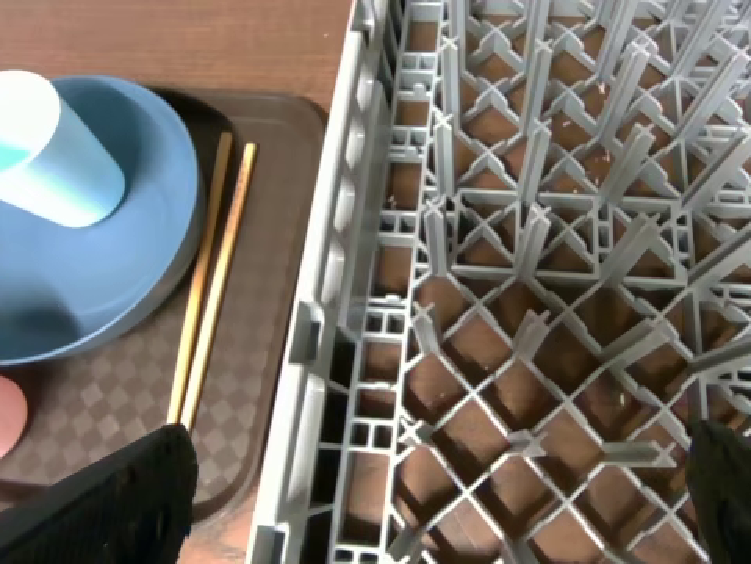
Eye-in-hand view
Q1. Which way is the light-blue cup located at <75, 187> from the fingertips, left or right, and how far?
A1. My estimate is 8.9 in to the left.

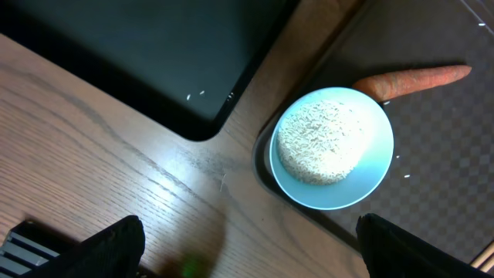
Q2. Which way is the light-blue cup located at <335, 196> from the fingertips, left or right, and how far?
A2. My estimate is 3.6 in to the right.

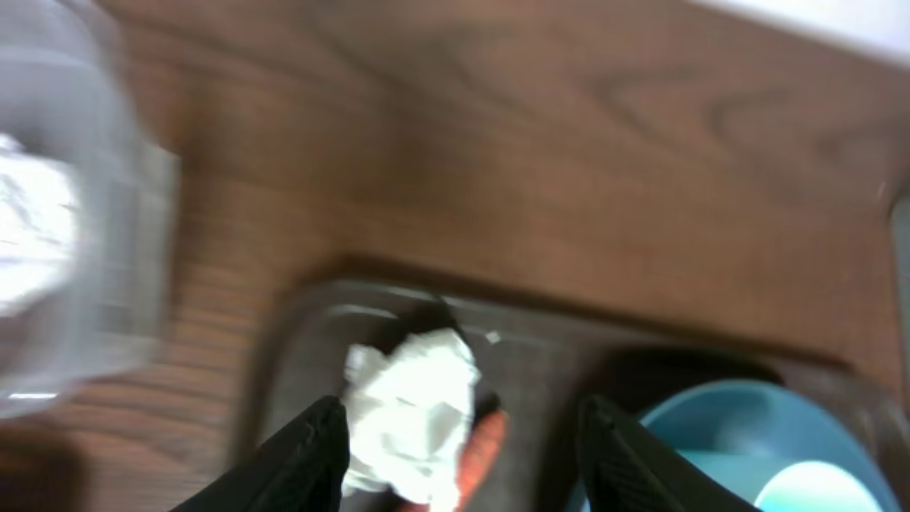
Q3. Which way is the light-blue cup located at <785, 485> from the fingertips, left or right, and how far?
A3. My estimate is 5.2 in to the right.

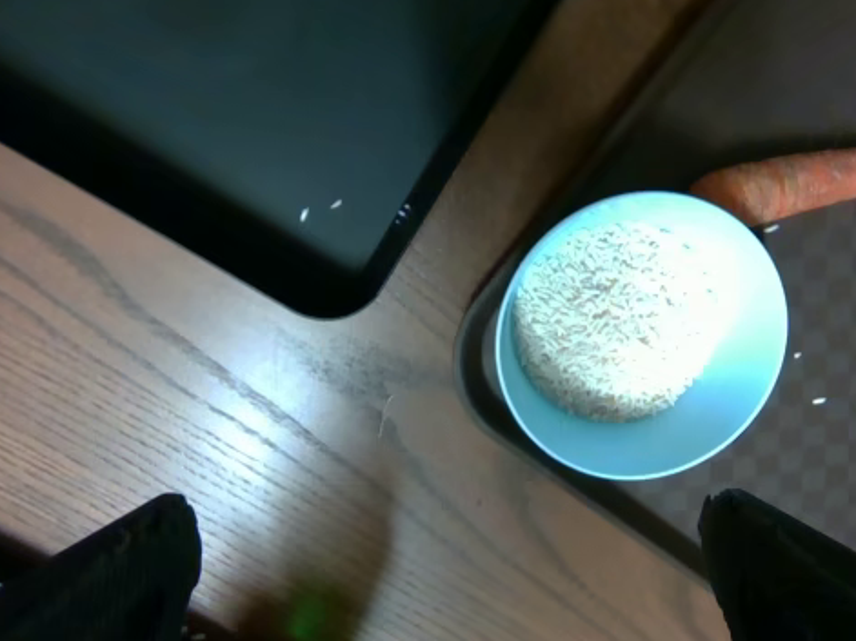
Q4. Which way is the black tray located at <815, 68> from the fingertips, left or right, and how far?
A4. My estimate is 6.6 in to the right.

